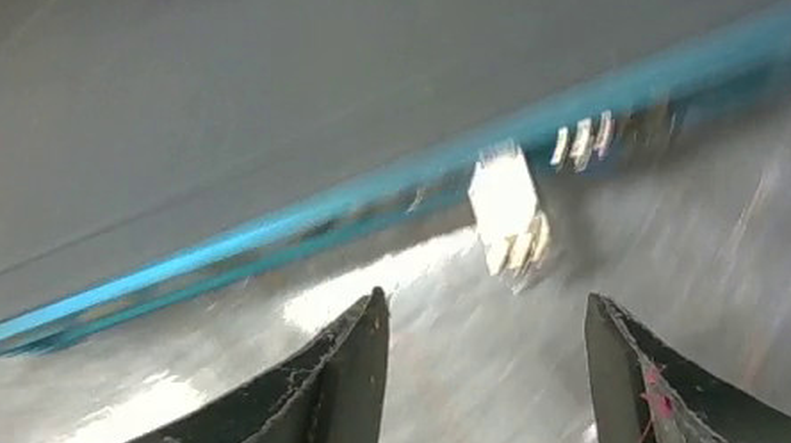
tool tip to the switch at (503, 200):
1.5 inches
